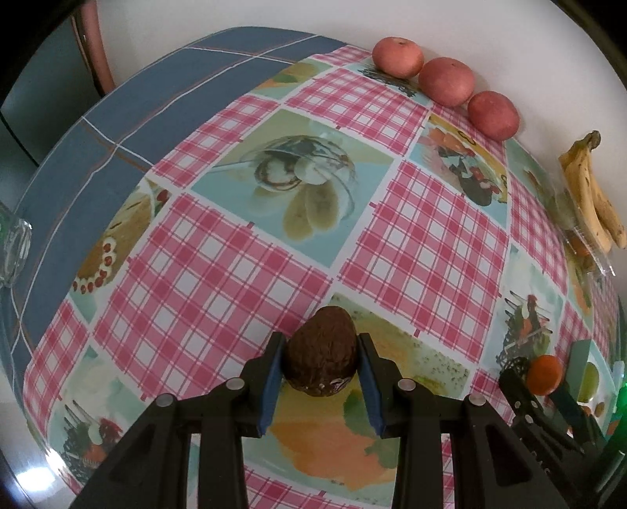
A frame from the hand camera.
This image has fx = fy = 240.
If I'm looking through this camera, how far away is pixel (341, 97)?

approx. 0.192 m

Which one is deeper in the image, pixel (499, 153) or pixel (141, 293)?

pixel (499, 153)

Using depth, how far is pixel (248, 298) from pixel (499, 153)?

approx. 0.337 m

